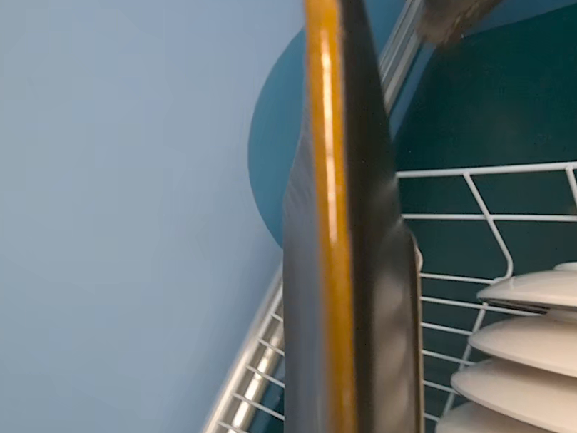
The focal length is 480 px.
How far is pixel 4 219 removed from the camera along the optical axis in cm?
39.8

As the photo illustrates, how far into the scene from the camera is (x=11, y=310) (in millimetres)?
401

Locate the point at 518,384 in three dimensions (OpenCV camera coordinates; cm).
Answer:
(10.0, 6.9, 18.9)

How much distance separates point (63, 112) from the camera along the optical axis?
42.1 centimetres

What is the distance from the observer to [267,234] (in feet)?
1.769

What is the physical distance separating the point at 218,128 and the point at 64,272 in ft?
0.598

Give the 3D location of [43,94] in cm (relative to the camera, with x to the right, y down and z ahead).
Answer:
(-17.7, -8.4, 41.4)

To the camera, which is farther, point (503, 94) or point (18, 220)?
point (503, 94)

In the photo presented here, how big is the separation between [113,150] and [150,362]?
0.177 meters

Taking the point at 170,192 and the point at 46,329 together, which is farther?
the point at 170,192

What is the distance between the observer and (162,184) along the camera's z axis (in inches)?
18.49

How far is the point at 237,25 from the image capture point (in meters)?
0.513

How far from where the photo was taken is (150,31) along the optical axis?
18.21 inches

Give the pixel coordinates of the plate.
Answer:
(344,323)

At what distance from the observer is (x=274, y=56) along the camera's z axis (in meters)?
0.542

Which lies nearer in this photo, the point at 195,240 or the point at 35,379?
the point at 35,379

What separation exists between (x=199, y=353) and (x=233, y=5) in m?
0.324

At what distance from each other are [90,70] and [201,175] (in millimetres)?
119
